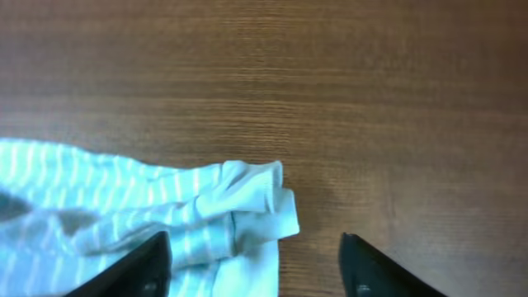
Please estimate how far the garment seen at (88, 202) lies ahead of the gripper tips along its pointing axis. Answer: 0.059 metres along the approach axis.
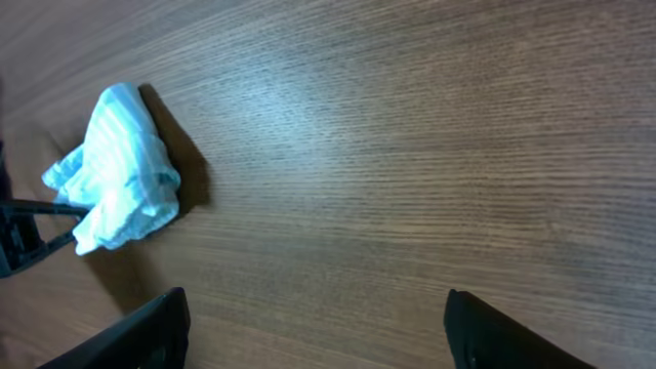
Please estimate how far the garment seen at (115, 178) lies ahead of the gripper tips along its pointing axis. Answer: 0.163 metres along the approach axis.
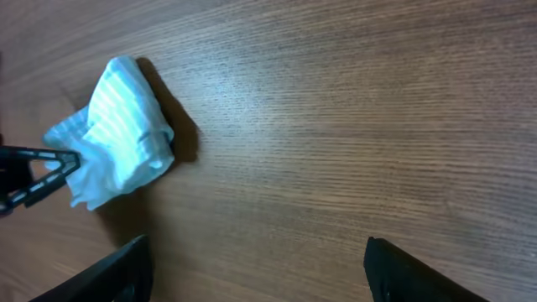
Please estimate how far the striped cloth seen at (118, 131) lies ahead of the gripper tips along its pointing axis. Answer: 0.155 metres along the approach axis.
